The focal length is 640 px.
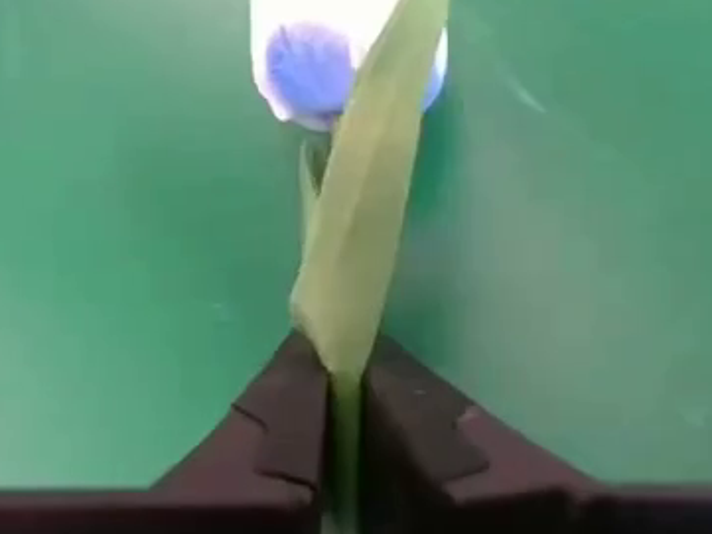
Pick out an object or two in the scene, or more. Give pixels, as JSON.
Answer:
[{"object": "long leaf", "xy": [371, 190]}]

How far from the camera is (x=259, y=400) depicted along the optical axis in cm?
7.4

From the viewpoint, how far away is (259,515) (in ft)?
0.112

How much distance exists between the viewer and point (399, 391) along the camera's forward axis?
0.079 m

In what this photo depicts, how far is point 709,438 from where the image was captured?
0.405 feet

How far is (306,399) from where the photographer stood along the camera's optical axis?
0.075 meters

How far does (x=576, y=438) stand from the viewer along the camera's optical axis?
0.126 meters

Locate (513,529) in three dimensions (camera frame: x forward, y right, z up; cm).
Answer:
(5.1, 1.2, -2.0)

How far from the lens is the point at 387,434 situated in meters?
0.076

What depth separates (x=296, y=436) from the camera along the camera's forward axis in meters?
0.066
